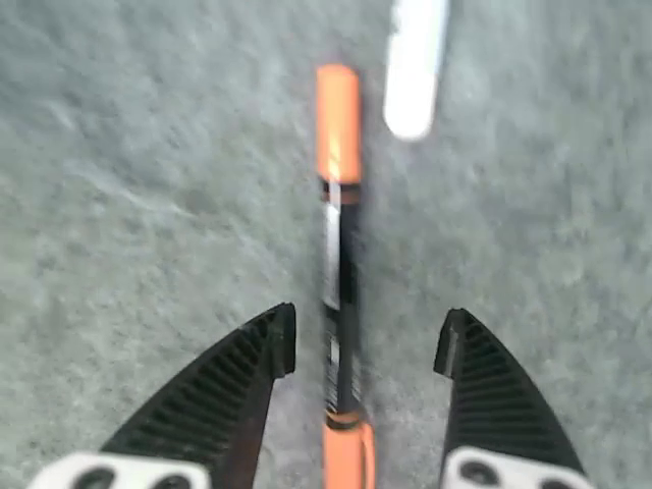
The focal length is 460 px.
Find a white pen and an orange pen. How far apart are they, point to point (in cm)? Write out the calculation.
White pen: pixel (415, 61), depth ~ 12.3 cm
Orange pen: pixel (335, 204), depth ~ 12.5 cm
Difference in the image plane ~ 4.3 cm
Depth difference = 12.5 - 12.3 = 0.2 cm
Straight-line distance = sqrt(difference in the image plane**2 + depth difference**2) = sqrt(4.3**2 + 0.2**2) = 4.3 cm
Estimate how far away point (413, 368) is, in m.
0.147
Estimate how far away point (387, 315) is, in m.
0.142
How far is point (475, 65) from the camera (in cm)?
12.4
